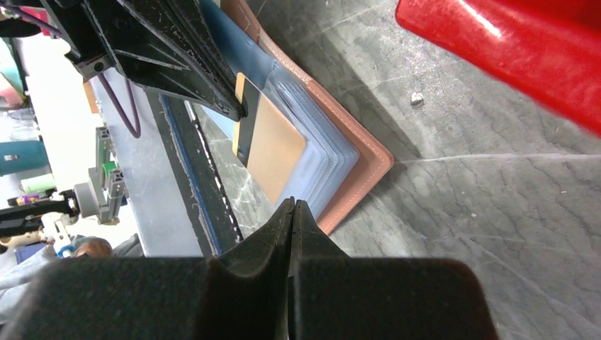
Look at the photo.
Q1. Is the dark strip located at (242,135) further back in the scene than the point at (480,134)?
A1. Yes.

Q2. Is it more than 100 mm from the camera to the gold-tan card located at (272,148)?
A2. Yes.

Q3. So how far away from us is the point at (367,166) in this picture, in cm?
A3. ~15.3 cm.

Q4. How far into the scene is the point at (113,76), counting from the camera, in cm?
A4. ~59.7 cm.

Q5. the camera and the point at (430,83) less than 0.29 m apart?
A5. Yes.

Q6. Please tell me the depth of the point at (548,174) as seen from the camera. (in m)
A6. ~0.108 m.

